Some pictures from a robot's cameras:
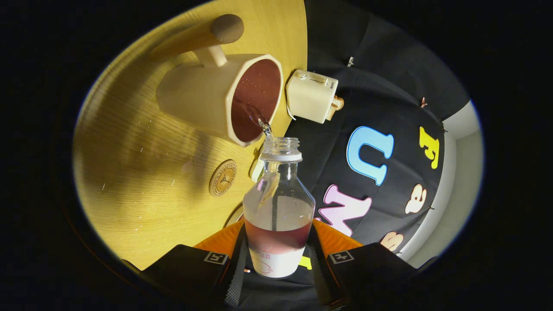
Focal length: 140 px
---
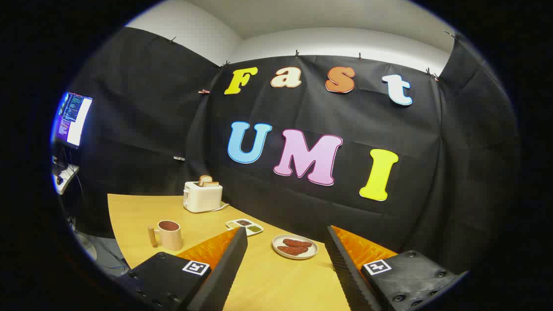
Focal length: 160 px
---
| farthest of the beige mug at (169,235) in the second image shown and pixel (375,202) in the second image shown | Pixel (375,202) in the second image shown |
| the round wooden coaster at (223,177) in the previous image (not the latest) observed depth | 27.5 centimeters |
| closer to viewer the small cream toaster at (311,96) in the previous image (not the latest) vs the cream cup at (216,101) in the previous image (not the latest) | The cream cup |
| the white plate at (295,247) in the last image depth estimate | 57.7 centimeters |
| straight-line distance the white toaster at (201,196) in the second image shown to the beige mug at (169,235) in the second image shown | 42.8 centimeters |
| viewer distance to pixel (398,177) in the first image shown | 63.6 centimeters |
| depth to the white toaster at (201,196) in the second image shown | 76.1 centimeters |
